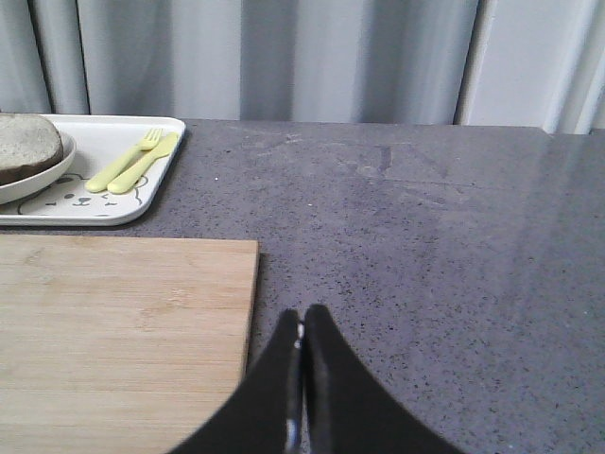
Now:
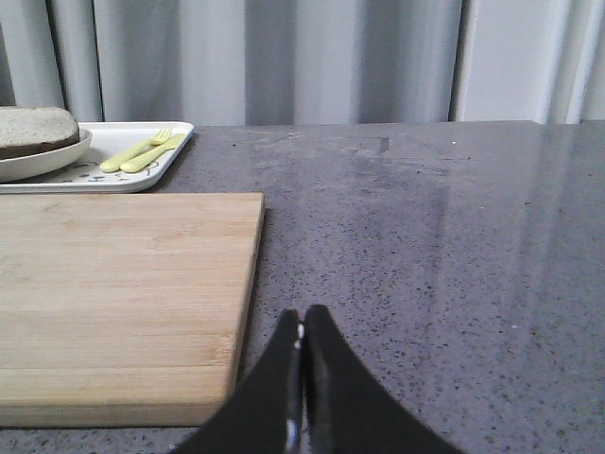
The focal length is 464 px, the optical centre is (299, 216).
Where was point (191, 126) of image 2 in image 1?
[183, 124]
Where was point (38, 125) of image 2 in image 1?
[17, 140]
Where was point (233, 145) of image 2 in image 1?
[227, 151]
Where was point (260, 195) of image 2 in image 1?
[254, 244]
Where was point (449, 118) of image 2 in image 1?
[454, 121]
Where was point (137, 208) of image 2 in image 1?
[125, 261]
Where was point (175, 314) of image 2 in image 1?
[164, 436]
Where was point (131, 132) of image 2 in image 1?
[119, 129]
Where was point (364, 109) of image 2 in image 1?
[366, 102]
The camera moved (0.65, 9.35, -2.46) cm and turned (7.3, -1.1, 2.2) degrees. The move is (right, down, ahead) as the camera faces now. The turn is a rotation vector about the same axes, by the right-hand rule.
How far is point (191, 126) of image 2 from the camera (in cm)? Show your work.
In image 1: (183, 124)
Lens distortion: small
With the camera's turn undone = (183, 124) rotated by (-7.3, 1.1, -2.2) degrees = (192, 189)
Disparity in y = 189 - 126 = 63 px
Pixels from centre = 189 - 216 = -27 px
Depth = (focal length * move down - pixels from centre * move ahead) / disparity = (464 * 9.35 - (-27) * (-2.46)) / 63 = (4338.4 - 66.42) / 63 = 4271.98 / 63 = 67.8 cm
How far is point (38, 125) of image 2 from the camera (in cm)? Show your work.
In image 1: (17, 140)
Lens distortion: small
With the camera's turn undone = (17, 140) rotated by (-7.3, 1.1, -2.2) degrees = (31, 211)
Disparity in y = 211 - 125 = 86 px
Pixels from centre = 211 - 216 = -5 px
Depth = (focal length * move down - pixels from centre * move ahead) / disparity = (464 * 9.35 - (-5) * (-2.46)) / 86 = (4338.4 - 12.3) / 86 = 4326.1 / 86 = 50.3 cm
